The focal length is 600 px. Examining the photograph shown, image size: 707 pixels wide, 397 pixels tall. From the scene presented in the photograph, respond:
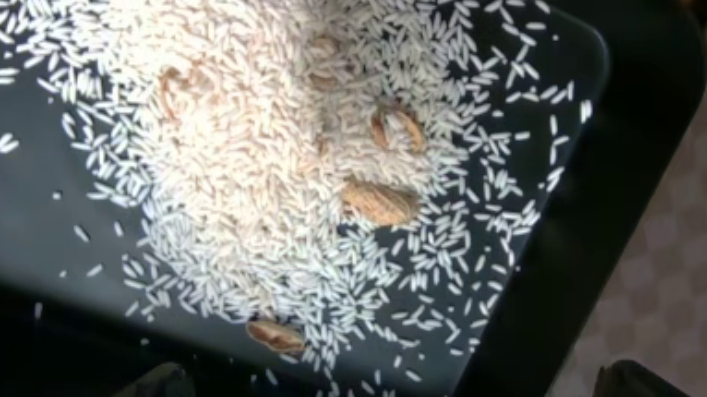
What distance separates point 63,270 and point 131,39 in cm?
8.1

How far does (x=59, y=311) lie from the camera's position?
211 mm

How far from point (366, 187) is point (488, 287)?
60 millimetres

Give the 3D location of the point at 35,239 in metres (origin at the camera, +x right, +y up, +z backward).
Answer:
(-0.104, -0.013, -0.204)

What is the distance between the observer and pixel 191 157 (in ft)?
0.647

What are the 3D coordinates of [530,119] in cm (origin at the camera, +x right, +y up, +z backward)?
(6.2, 2.8, -20.4)

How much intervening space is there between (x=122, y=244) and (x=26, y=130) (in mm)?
46

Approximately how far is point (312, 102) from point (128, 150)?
0.201ft

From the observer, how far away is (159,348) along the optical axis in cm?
21.7

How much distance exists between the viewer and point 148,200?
201mm

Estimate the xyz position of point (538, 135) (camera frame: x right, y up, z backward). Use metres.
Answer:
(0.065, 0.022, -0.206)

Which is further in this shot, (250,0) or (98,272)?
(98,272)

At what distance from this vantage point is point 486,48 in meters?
0.196

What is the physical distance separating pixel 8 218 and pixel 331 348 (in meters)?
0.116

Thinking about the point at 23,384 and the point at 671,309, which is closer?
the point at 23,384

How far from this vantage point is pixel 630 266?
0.721 ft

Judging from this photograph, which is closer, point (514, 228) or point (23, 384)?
point (23, 384)

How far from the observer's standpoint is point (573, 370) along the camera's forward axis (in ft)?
0.753

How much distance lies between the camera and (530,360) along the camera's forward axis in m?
0.203

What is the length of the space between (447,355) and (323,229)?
69mm

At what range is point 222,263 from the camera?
209mm
